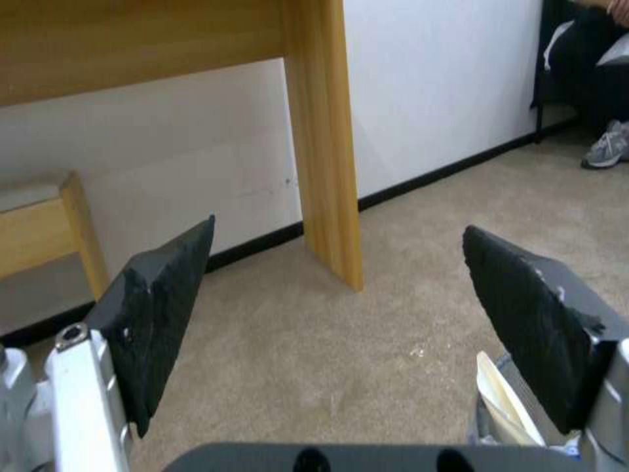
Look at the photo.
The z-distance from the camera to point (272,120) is 1319 mm.
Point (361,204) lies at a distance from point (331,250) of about 467 mm.
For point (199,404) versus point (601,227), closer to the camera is point (199,404).
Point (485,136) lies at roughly 1855 mm from the camera.
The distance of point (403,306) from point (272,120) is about 775 mm.
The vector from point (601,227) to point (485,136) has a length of 846 mm.
